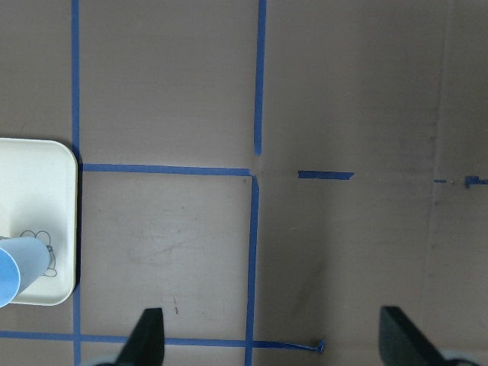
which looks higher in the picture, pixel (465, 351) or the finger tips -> The finger tips.
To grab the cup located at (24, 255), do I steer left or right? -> Left.
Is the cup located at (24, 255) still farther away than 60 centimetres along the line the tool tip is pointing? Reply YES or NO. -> NO.
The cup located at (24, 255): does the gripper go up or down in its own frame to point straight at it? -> Down.
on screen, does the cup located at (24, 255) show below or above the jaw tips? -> Above.
